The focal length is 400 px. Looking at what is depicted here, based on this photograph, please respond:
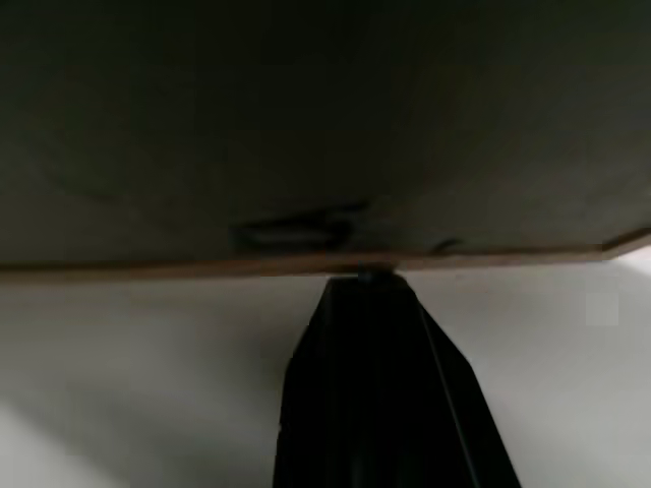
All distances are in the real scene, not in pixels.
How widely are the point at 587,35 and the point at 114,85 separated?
0.194ft

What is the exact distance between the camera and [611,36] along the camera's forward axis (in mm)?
50

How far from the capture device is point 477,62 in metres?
0.051

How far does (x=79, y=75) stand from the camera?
0.048 m

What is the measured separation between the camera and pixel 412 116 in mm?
62

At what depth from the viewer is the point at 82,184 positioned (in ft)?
0.218

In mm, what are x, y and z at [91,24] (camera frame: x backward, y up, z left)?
(-40, 22, 23)

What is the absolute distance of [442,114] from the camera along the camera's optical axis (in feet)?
0.203

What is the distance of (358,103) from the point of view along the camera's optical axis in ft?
0.179

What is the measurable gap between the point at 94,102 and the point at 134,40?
15 millimetres

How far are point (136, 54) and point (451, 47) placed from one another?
3.7 centimetres

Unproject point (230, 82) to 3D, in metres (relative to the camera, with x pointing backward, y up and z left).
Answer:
(-0.050, 0.020, 0.011)

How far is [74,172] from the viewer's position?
63mm

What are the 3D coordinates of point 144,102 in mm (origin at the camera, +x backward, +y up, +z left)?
(-53, 19, 23)

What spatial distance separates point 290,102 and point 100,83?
0.024 metres

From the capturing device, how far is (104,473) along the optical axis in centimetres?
8.7

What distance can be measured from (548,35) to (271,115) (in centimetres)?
3.6
